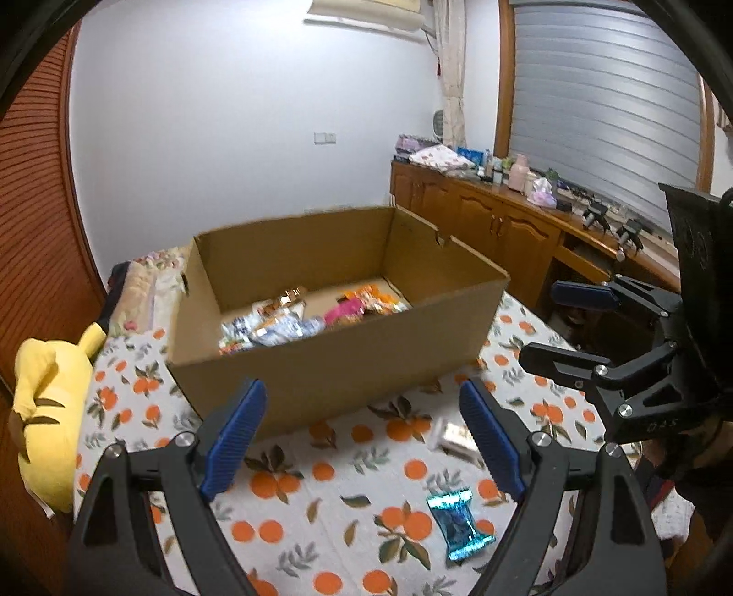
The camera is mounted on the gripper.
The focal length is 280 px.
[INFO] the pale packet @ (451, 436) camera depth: 22.9 cm
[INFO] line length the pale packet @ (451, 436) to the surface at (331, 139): 213.2 cm
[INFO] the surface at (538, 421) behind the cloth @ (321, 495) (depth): 5.7 cm
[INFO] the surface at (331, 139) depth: 184.1 cm
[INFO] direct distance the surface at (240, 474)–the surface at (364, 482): 10.9 cm
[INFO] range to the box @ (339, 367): 20.9 cm
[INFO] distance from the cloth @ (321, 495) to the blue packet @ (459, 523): 11.5 cm
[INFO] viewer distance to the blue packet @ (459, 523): 16.2 cm
